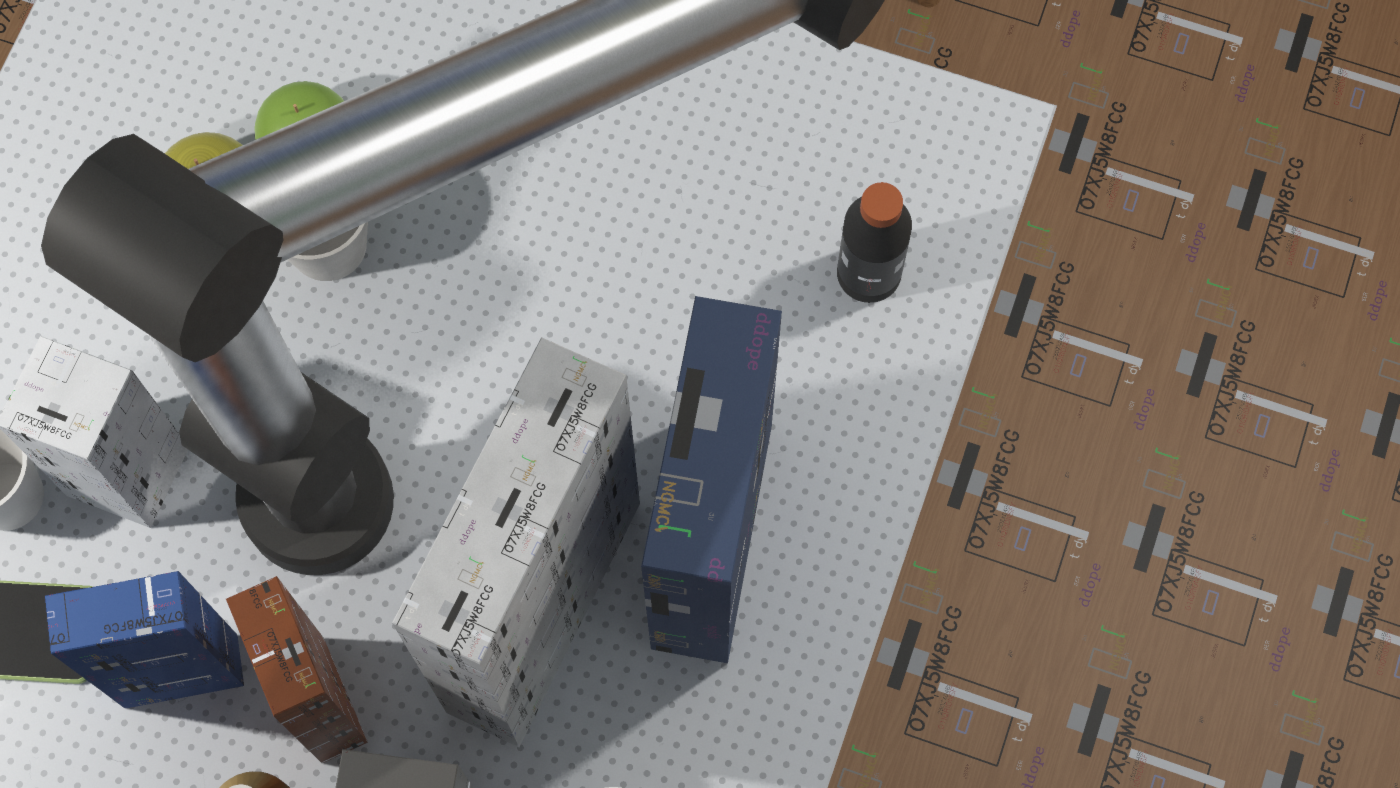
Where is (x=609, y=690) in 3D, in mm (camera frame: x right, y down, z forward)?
(-66, 216, 1649)

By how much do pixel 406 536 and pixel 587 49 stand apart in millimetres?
501

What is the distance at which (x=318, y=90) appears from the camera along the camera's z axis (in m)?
1.732

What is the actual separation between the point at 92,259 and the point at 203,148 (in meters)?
0.541

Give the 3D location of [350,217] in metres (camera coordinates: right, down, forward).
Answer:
(-0.193, -0.097, 1.249)

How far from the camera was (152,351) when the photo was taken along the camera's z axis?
1.733 meters

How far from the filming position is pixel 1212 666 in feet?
7.911

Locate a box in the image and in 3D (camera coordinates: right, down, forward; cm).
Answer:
(525, 544), at (-10.6, 9.1, 137.4)

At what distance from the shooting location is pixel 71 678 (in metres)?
1.645

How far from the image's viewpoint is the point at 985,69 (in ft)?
8.641

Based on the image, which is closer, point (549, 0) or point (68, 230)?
point (68, 230)

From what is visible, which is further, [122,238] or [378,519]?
[378,519]

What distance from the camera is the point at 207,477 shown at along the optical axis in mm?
1701

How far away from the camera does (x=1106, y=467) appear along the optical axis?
97.69 inches

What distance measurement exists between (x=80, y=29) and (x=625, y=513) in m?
0.610

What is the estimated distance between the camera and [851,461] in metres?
1.703

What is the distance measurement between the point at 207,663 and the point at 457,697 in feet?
0.589
